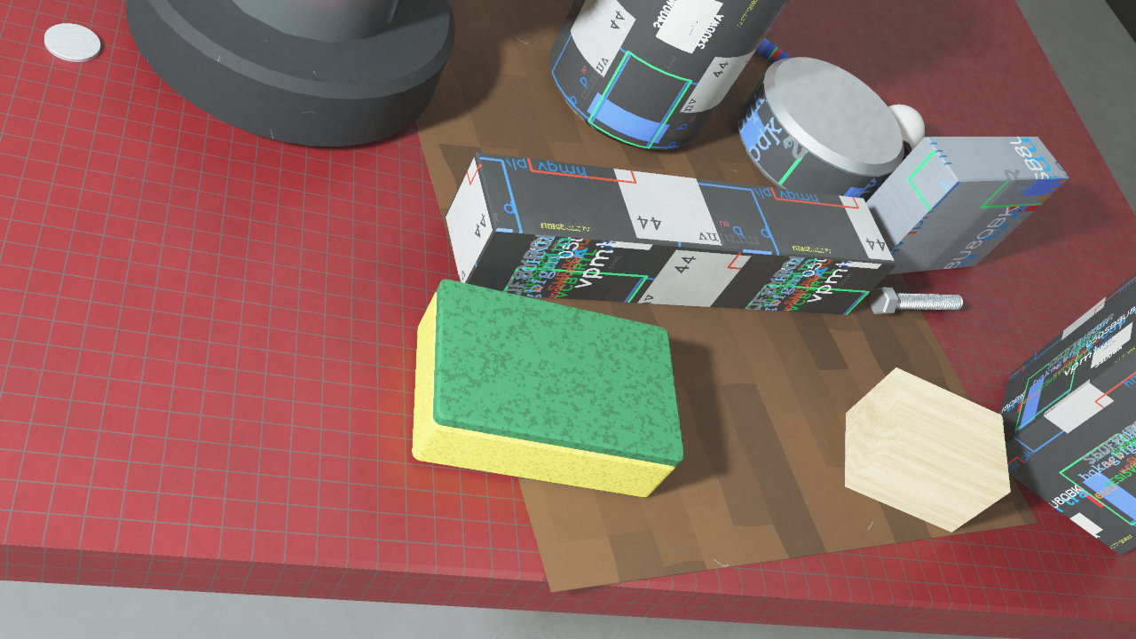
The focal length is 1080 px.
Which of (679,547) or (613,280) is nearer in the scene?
(679,547)

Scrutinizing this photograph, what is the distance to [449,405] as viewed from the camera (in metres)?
0.358

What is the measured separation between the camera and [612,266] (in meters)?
0.440

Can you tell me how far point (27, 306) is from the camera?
354 millimetres

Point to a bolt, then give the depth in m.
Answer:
(899, 301), 0.528 m

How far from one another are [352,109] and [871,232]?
0.239 metres

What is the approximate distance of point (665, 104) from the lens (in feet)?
1.650

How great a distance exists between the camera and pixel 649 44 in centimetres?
48.1

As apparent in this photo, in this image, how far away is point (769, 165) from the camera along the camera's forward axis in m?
0.552

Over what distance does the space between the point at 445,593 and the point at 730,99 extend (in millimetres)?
334

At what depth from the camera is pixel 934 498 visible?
44.6cm

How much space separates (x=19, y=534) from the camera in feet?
1.021

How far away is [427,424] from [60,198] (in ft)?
0.511

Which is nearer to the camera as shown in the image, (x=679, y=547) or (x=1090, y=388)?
(x=679, y=547)

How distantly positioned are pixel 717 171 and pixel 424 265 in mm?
183

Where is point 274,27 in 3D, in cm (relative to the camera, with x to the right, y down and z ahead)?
(-11.6, -11.6, 42.7)

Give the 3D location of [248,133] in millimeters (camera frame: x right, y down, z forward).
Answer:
(-129, -75, 438)

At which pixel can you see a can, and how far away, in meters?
(819, 130), 0.542 meters

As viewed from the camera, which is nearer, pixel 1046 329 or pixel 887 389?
pixel 887 389
